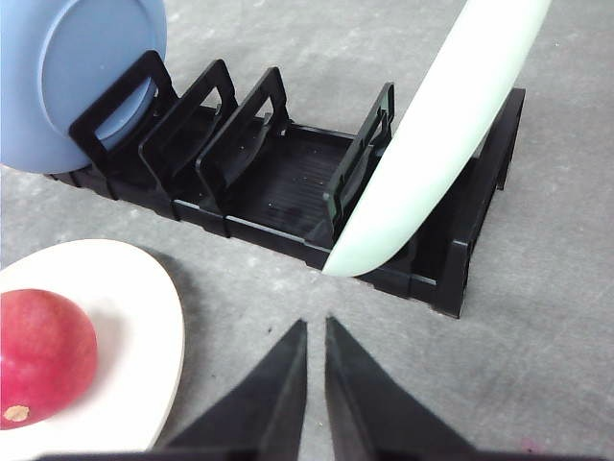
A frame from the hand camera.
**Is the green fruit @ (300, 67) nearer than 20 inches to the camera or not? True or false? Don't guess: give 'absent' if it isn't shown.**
absent

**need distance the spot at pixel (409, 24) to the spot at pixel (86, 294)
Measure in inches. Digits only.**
15.6

